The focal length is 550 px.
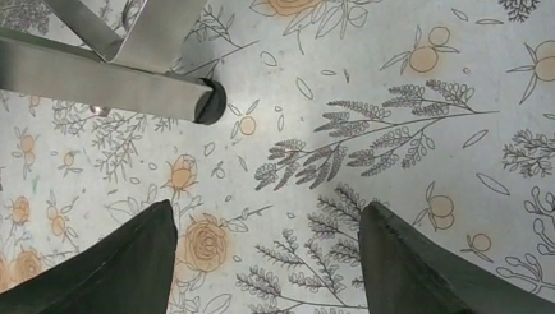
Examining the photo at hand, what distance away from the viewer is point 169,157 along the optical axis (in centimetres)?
29.5

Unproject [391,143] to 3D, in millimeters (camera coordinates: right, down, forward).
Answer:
(48, -6, 232)

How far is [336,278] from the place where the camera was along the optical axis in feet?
0.800

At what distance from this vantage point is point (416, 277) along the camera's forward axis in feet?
0.305

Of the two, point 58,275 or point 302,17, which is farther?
point 302,17

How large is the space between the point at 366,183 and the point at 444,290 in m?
0.152

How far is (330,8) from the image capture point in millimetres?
248

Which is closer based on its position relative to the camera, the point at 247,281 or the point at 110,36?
the point at 110,36

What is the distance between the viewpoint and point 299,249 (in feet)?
0.832

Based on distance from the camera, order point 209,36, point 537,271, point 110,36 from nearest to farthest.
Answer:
point 537,271 < point 110,36 < point 209,36

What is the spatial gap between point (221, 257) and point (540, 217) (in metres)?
0.146

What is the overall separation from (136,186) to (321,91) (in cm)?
12.3

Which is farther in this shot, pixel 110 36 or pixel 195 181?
pixel 195 181

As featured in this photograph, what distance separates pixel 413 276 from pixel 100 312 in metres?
0.051

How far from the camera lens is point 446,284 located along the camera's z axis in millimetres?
90

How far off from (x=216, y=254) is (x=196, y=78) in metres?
0.088

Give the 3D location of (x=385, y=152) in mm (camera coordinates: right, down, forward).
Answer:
(45, -2, 234)

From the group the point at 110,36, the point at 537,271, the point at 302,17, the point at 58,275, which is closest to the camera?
the point at 58,275

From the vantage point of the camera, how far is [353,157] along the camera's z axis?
0.791 ft

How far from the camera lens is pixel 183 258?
0.288 metres

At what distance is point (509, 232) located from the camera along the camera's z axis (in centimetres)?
20.9

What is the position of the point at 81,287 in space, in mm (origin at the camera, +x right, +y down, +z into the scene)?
(-31, 21, 88)

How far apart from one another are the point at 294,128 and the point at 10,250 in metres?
0.227
